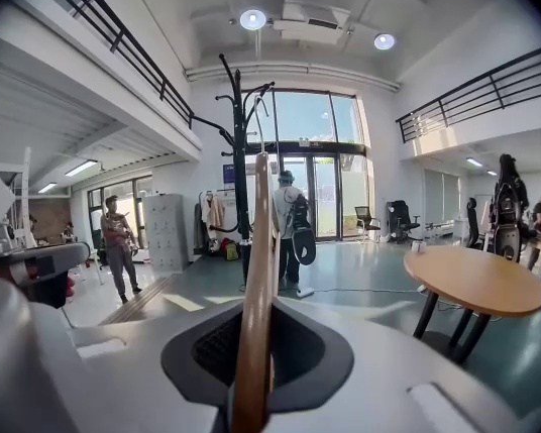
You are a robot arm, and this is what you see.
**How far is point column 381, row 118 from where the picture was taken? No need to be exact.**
3.37m

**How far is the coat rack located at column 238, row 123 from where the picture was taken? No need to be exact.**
0.54m

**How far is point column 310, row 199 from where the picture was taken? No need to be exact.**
3.81m

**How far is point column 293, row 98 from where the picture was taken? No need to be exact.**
3.55m

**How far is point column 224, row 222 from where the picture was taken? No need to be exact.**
3.37m

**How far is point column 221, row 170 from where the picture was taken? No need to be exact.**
3.33m

